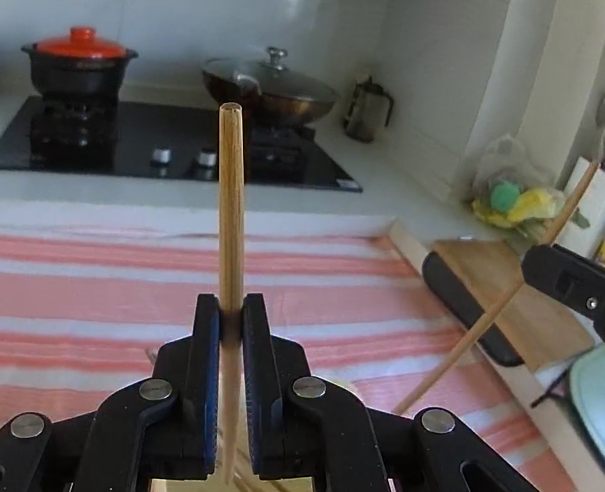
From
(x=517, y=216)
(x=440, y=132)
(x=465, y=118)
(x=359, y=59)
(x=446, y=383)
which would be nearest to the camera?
(x=446, y=383)

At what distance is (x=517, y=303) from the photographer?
2.067 ft

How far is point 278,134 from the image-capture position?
34.66 inches

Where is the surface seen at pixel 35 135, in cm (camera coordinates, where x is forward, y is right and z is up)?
(65.5, -50.7, 20.6)

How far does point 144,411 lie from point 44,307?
46.4 cm

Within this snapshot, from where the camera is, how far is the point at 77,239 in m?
0.557

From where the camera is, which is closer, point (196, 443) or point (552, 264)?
point (196, 443)

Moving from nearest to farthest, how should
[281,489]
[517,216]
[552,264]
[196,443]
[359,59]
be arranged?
1. [196,443]
2. [552,264]
3. [281,489]
4. [517,216]
5. [359,59]

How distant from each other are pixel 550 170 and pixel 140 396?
106.2 cm

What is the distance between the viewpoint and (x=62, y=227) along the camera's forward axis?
0.553 m

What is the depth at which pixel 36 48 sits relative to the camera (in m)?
0.610

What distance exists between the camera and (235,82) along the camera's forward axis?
2.453 feet

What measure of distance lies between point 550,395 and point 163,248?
2.027 ft

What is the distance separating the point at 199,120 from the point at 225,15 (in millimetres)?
315

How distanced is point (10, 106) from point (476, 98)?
1110 mm

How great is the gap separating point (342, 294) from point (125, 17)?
2.833 ft

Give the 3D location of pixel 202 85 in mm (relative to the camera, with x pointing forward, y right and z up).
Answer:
(1067, -271, 447)

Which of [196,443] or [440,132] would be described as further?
[440,132]

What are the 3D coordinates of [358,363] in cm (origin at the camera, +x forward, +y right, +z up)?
(53.3, 7.7, -15.4)

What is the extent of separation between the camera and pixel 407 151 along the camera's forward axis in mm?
1101

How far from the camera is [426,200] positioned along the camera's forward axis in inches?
37.54

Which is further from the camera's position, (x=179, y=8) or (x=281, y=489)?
(x=179, y=8)

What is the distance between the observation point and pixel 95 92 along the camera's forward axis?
694 mm
